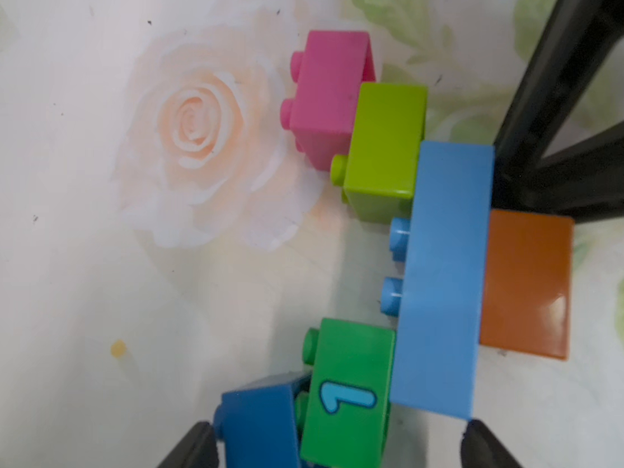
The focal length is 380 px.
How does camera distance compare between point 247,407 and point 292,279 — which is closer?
point 247,407

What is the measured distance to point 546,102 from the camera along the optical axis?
0.253 feet

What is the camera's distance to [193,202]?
6.07 inches

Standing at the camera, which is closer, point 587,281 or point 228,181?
point 587,281

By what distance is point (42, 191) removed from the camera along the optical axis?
17.6cm

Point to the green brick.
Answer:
[348,394]

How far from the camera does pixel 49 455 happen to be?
5.80 inches

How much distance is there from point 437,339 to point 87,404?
0.132 metres

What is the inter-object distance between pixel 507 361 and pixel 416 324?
0.044m

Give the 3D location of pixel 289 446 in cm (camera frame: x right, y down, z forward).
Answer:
(-0.5, 5.0, 9.5)

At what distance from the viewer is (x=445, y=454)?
0.366 ft

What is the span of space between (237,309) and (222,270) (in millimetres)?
15

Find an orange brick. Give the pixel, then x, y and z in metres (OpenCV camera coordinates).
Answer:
(526, 284), at (0.052, 0.011, 0.087)

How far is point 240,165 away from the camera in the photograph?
0.152 meters

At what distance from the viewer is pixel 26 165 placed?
182 millimetres

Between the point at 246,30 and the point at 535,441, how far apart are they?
0.585 ft

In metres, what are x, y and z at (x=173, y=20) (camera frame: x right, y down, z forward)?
(-0.062, -0.092, 0.178)

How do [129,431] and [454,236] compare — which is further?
[129,431]

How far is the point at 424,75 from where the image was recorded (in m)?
0.140
